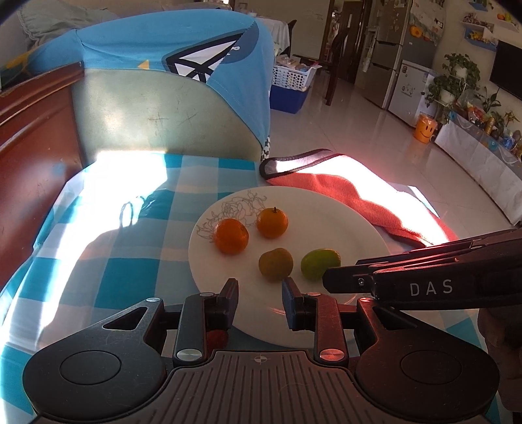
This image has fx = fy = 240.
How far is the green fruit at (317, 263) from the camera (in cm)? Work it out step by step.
Real size ~ 3.5 cm
Edges: (303, 274), (335, 251)
Size in pixels = sqrt((335 - 303)**2 + (274 - 251)**2) = 39 px
Distance = focal length * real size / size in pixels = 240 * 3.5 / 39 = 21.5 cm
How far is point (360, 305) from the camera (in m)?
0.090
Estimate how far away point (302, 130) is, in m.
1.427
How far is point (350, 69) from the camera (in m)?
3.360
